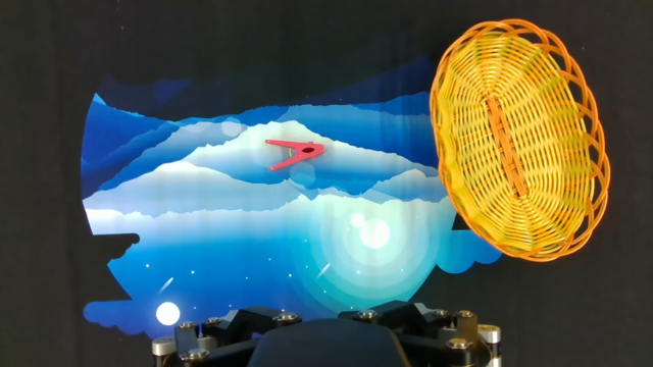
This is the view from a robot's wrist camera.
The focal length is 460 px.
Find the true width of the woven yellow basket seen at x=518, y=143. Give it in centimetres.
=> 14.8 centimetres
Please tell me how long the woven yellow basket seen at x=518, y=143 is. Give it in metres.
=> 0.214 metres
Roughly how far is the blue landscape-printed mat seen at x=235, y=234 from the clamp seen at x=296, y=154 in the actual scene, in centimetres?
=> 9.8 centimetres
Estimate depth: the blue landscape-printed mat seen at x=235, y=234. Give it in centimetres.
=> 44.7 centimetres
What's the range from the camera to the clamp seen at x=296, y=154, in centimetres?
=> 44.1 centimetres
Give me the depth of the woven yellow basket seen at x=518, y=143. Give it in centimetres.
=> 43.9 centimetres
